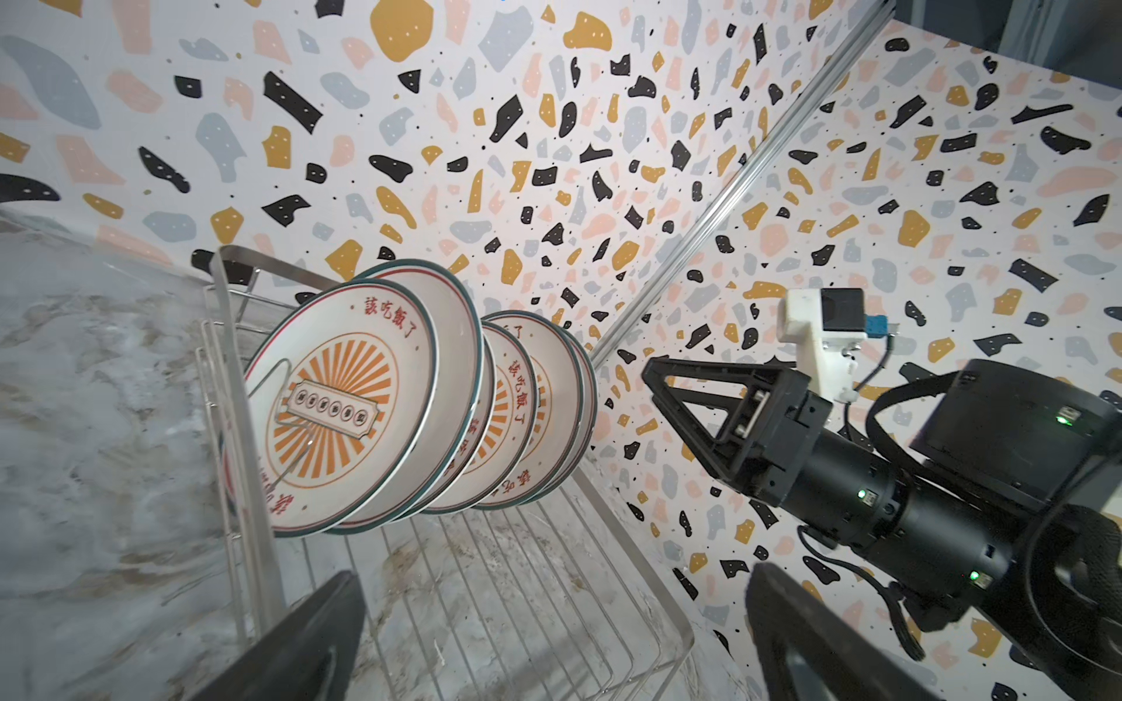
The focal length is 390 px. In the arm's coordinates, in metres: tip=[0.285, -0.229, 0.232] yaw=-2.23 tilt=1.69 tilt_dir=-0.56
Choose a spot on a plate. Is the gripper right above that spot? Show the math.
Plate: pixel (504, 444)
Where the gripper would land: below the picture
Gap right in the picture ≈ 0.025 m
Gap up in the picture ≈ 0.245 m
Picture right, in the arm's axes = (cos(yaw), sin(yaw)) = (cos(-2.23), sin(-2.23)) = (-0.612, -0.790)
Picture up, in the arm's axes = (-sin(yaw), cos(yaw)) = (0.790, -0.612)
Move = gap right × picture right + gap up × picture up = 0.025 × (-0.612, -0.790) + 0.245 × (0.790, -0.612) = (0.178, -0.170) m
Target = tip + move = (0.285, -0.229) + (0.178, -0.170) = (0.463, -0.399) m
Distance to move = √(0.178² + (-0.170)²) = 0.246 m
Lined up (within 0.02 m)? 0.246 ≥ 0.02, so no
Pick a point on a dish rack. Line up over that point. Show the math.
Dish rack: pixel (520, 602)
Where the gripper would land: below the picture
Gap right in the picture ≈ 0.133 m
Gap up in the picture ≈ 0.236 m
Picture right, in the arm's axes = (cos(yaw), sin(yaw)) = (cos(-2.23), sin(-2.23)) = (-0.612, -0.790)
Picture up, in the arm's axes = (-sin(yaw), cos(yaw)) = (0.790, -0.612)
Move = gap right × picture right + gap up × picture up = 0.133 × (-0.612, -0.790) + 0.236 × (0.790, -0.612) = (0.105, -0.250) m
Target = tip + move = (0.285, -0.229) + (0.105, -0.250) = (0.390, -0.479) m
Distance to move = √(0.105² + (-0.250)²) = 0.271 m
Already lined up (within 0.02 m)? 0.271 ≥ 0.02, so no
